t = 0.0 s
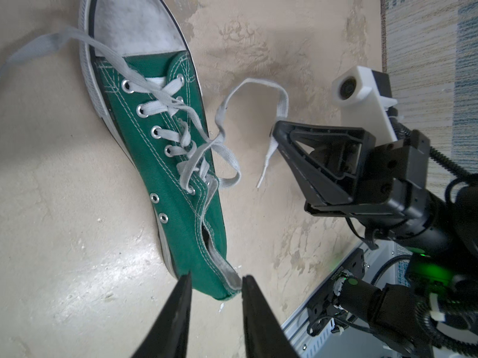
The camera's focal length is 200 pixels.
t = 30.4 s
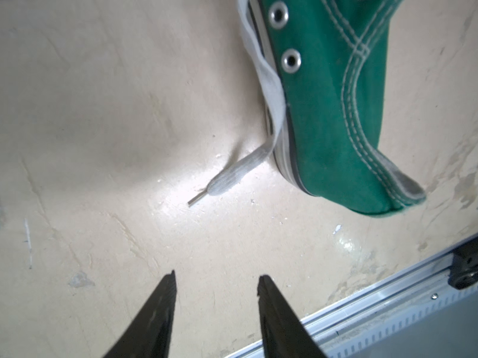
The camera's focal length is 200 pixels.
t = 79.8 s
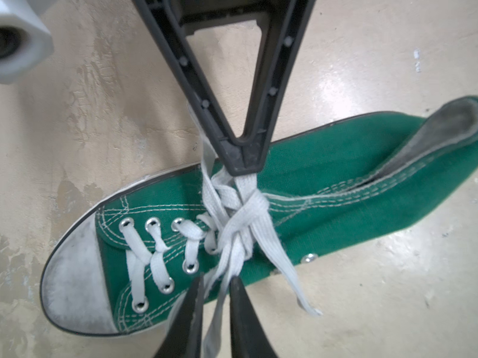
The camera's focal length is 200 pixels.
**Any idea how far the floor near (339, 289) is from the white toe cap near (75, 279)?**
About 17 centimeters.

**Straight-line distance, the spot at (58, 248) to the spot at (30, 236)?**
About 8 centimeters.

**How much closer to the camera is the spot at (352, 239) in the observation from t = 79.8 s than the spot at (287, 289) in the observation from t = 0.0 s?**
24 centimeters.

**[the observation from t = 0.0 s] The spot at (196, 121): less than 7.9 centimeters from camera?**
Nope.

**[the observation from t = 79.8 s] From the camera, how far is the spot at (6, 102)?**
About 17 centimeters.

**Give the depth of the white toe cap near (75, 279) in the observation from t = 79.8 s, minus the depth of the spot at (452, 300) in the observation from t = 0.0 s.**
-9 centimeters.

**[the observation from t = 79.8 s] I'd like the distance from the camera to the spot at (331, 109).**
About 15 centimeters.

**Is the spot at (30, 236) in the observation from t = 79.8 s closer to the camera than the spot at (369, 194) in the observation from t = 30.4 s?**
Nope.

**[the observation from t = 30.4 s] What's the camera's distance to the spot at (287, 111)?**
About 11 centimeters.

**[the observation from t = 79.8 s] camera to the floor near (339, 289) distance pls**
About 14 centimeters.

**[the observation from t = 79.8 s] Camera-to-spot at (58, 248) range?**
About 12 centimeters.

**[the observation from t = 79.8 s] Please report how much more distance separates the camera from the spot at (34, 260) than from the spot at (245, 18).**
About 8 centimeters.

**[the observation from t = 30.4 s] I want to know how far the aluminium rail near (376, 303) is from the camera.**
About 29 centimeters.

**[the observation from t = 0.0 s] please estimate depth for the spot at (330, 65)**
About 36 centimeters.

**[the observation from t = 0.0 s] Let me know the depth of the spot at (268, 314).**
About 7 centimeters.

